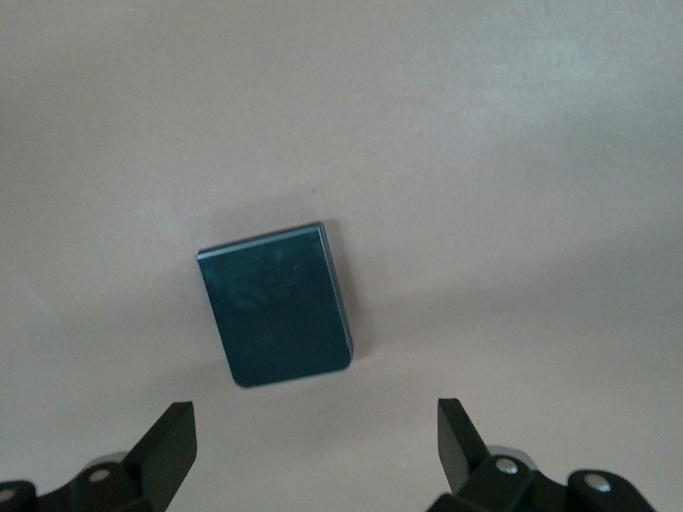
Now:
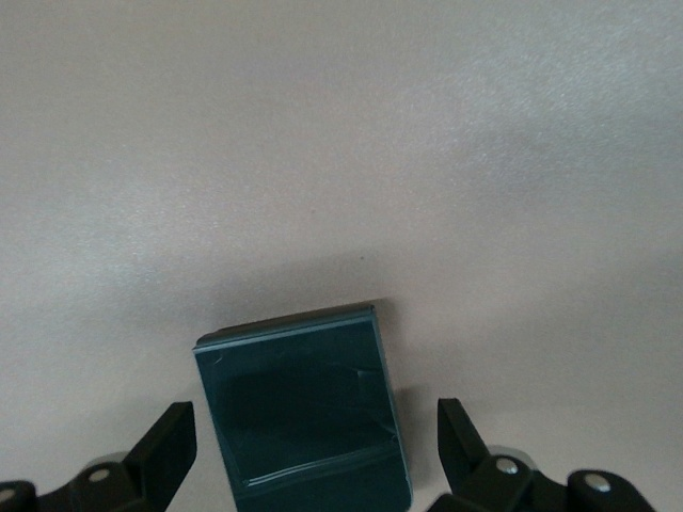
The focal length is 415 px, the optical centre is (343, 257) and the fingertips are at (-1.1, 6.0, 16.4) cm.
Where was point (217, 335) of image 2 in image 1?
[213, 248]
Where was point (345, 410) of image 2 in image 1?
[303, 295]
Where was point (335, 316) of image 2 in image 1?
[294, 229]
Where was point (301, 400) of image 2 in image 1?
[273, 289]
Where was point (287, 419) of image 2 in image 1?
[264, 304]
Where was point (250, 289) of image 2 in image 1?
[235, 216]
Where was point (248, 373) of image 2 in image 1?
[235, 271]
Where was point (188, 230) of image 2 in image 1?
[190, 175]
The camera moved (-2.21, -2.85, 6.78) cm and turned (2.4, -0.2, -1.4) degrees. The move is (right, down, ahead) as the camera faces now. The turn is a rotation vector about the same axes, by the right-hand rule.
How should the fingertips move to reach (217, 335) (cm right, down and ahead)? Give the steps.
Same point in image 1: (213, 248)
Lens distortion: small
Without the rotation = (213, 248) rotated by (-2.4, 0.2, 1.4) degrees = (215, 262)
Shift in y = 262 - 335 = -73 px
Pixels from centre = 262 - 257 = 5 px
Depth = (focal length · move down - pixels from centre · move ahead) / shift = (415 · (-2.85) - 5 · 6.78) / (-73) = (-1182.75 - 33.9) / (-73) = -1216.65 / (-73) = 16.7 cm
Right of the camera = (x - centre x) · depth / focal length = (217 - 343) · 16.7 / 415 = -5.1 cm
Down from the camera = (y - centre y) · depth / focal length = (335 - 257) · 16.7 / 415 = 3.1 cm
From the fingertips = (right, down, depth) - fingertips = (-5.1, 3.1, 16.7) - (-1.1, 6.0, 16.4) = (-4.0, -2.9, 0.3) cm
Would the fingertips close on that exact spot? no
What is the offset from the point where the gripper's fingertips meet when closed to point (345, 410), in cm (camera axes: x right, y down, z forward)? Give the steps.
Same point in image 1: (303, 295)
Lens distortion: small
Without the rotation = (303, 295) rotated by (-2.4, 0.2, 1.4) degrees = (303, 312)
Shift in y = 312 - 410 = -98 px
Pixels from centre = 312 - 257 = 55 px
Depth = (focal length · move down - pixels from centre · move ahead) / shift = (415 · (-2.85) - 55 · 6.78) / (-98) = (-1182.75 - 372.9) / (-98) = -1555.65 / (-98) = 15.9 cm
Right of the camera = (x - centre x) · depth / focal length = (345 - 343) · 15.9 / 415 = 0.1 cm
Down from the camera = (y - centre y) · depth / focal length = (410 - 257) · 15.9 / 415 = 5.9 cm
From the fingertips = (right, down, depth) - fingertips = (0.1, 5.9, 15.9) - (-1.1, 6.0, 16.4) = (1.2, -0.1, -0.5) cm
Would the fingertips close on that exact spot? yes
